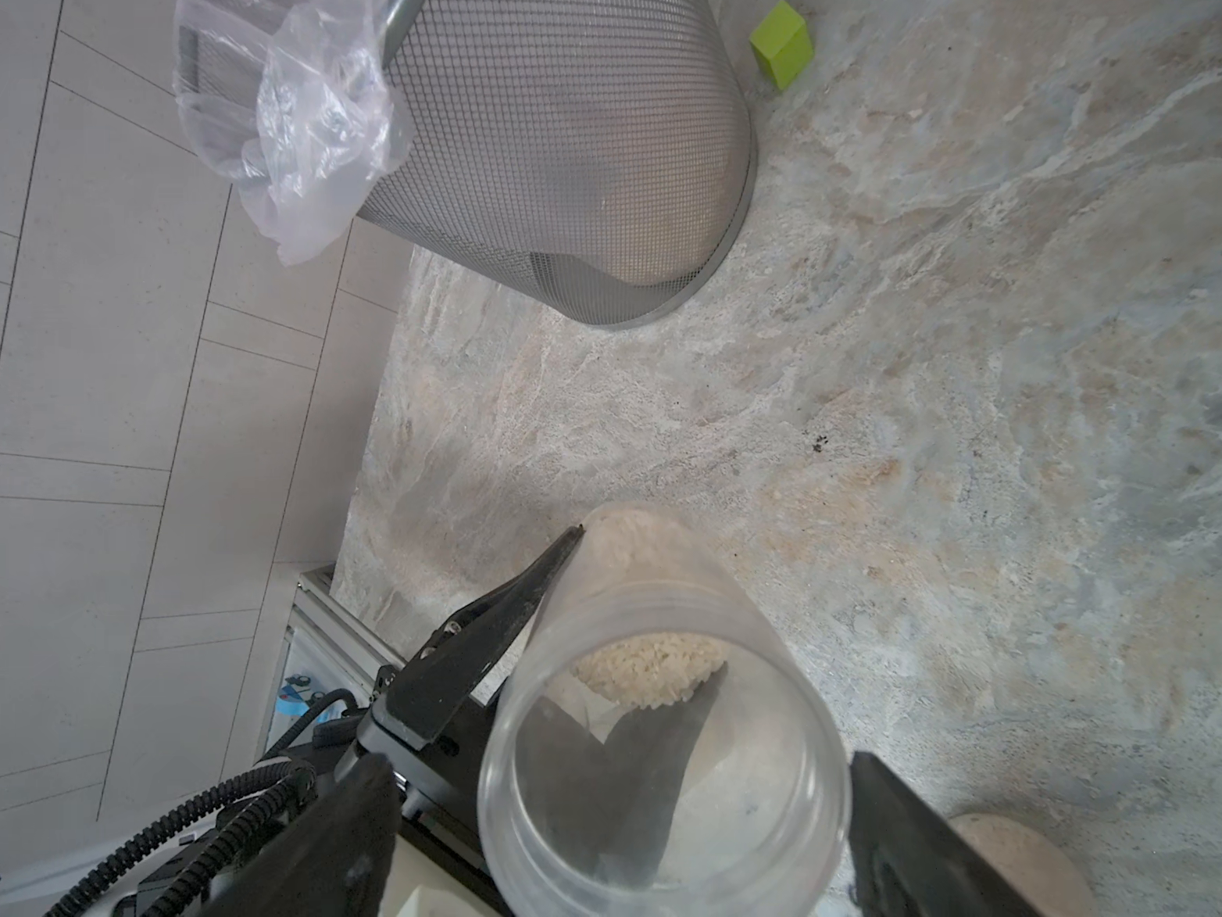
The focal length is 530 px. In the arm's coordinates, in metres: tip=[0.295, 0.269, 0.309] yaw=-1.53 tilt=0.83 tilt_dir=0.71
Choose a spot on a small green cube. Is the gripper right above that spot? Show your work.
Small green cube: at (781, 44)
Going straight down, the gripper lands at: (869, 627)
Gap right in the image ≈ -0.027 m
Gap up in the image ≈ 0.374 m
Image right, in the arm's axes = (cos(yaw), sin(yaw)) = (cos(-1.53), sin(-1.53)) = (0.041, -0.999)
Image up, in the arm's axes = (-sin(yaw), cos(yaw)) = (0.999, 0.041)
Move = gap right × image right + gap up × image up = -0.027 × (0.041, -0.999) + 0.374 × (0.999, 0.041) = (0.373, 0.042) m
New position = tip + move = (0.295, 0.269) + (0.373, 0.042) = (0.668, 0.311) m
Distance to move = √(0.373² + 0.042²) = 0.375 m
Lined up (within 0.02 m)? 0.375 ≥ 0.02, so no
